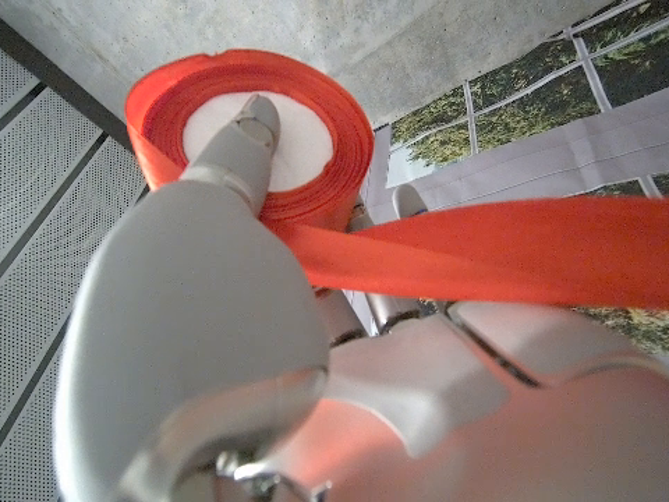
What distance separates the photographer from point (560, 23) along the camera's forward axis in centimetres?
74.3

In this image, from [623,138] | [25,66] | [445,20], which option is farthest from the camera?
[25,66]

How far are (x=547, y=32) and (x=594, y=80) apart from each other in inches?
9.54

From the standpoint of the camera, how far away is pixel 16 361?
74.4 cm

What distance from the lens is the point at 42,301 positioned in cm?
81.4

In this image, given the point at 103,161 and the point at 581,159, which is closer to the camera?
the point at 581,159

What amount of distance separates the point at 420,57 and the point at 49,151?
1129 mm

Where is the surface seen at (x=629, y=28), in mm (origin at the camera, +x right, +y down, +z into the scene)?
(521, -363, 609)

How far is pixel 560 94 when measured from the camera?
627mm

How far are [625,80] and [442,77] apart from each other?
38.2 centimetres

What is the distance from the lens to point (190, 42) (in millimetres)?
867

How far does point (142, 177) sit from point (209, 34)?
0.565 metres

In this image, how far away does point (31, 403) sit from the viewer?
751mm

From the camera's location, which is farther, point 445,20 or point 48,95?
point 48,95

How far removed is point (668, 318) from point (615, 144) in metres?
0.271

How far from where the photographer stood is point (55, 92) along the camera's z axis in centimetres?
95.3

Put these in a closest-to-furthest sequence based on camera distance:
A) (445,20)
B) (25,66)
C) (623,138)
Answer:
(623,138) → (445,20) → (25,66)

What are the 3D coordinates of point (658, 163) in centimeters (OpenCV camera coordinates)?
(44.6, -11.0, 47.3)

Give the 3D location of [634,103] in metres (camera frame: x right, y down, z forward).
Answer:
(0.474, -0.214, 0.541)

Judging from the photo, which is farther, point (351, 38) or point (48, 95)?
point (48, 95)

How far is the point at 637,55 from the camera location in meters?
0.575

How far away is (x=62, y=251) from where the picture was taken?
0.877 m

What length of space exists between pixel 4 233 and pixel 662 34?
4.881 ft
